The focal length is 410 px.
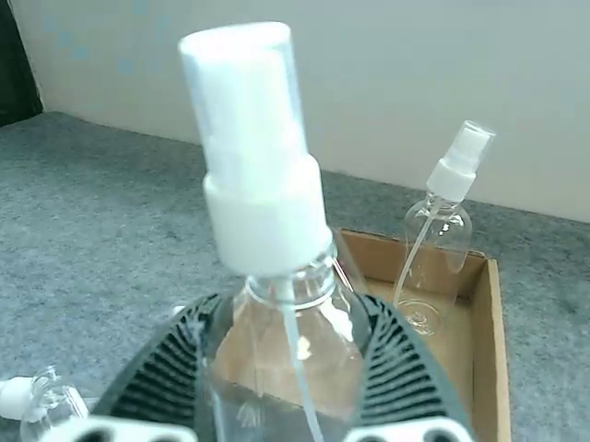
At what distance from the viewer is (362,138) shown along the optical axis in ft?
1.564

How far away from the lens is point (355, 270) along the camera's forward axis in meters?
0.328

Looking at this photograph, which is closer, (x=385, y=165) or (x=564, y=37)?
(x=564, y=37)

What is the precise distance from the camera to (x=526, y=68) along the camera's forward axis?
0.379 metres

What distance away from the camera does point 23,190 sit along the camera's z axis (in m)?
0.463

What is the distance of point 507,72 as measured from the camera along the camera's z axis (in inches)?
15.20

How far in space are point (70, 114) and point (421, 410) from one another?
74.3 centimetres

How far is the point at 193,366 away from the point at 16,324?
0.902 ft

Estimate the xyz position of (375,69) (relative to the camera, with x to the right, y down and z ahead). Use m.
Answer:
(0.073, -0.159, 0.435)

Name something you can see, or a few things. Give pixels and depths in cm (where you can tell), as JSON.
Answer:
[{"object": "cardboard box", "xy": [479, 304], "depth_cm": 29.0}, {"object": "clear bottle", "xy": [277, 349]}]

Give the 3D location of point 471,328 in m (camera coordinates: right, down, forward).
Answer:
(0.118, 0.076, 0.295)

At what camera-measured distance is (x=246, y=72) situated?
0.073 meters

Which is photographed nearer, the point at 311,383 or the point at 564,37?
the point at 311,383

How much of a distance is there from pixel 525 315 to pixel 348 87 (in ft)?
0.944

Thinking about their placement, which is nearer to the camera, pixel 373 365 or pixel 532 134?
pixel 373 365

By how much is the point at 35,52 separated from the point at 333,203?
0.535 metres

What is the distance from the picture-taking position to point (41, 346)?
27.9cm

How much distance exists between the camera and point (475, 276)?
30.8 centimetres
